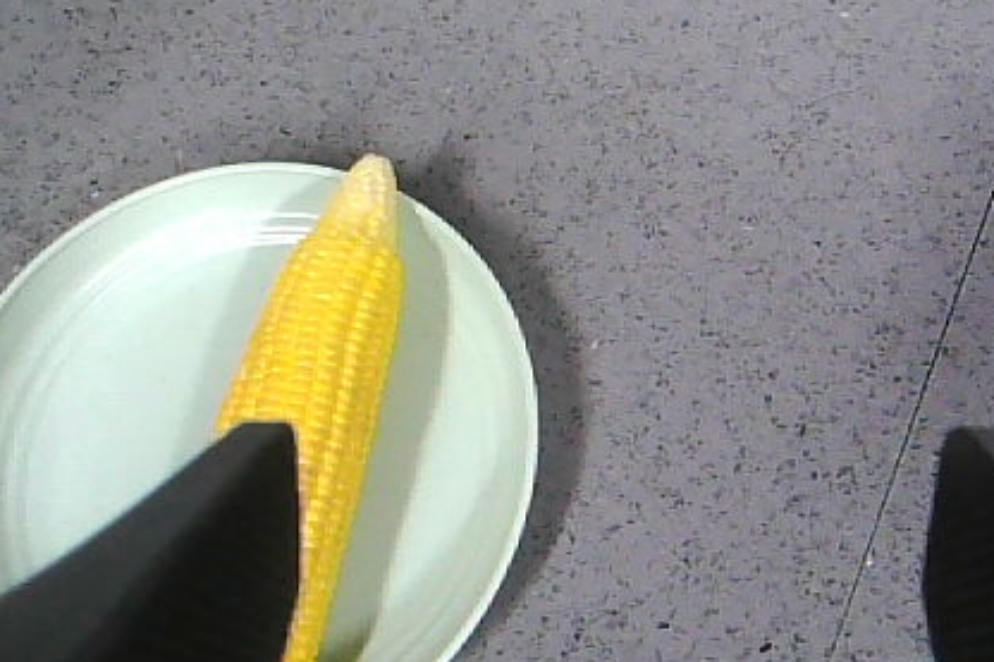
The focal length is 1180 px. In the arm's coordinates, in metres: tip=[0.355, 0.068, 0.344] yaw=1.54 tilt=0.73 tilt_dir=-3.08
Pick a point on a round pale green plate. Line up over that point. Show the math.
Round pale green plate: pixel (89, 383)
Spot straight below the gripper: (676, 608)
Offset right in the picture ≈ -0.197 m
Offset up in the picture ≈ 0.070 m
Picture right, in the arm's axes = (cos(yaw), sin(yaw)) = (cos(1.54), sin(1.54)) = (0.031, 1.000)
Picture up, in the arm's axes = (-sin(yaw), cos(yaw)) = (-1.000, 0.031)
Move = offset right × picture right + offset up × picture up = -0.197 × (0.031, 1.000) + 0.070 × (-1.000, 0.031) = (-0.076, -0.195) m
Goal = tip + move = (0.355, 0.068) + (-0.076, -0.195) = (0.279, -0.127) m
Length of the move = √((-0.076)² + (-0.195)²) = 0.209 m
Lined up already (within 0.02 m)? 0.209 ≥ 0.02, so no
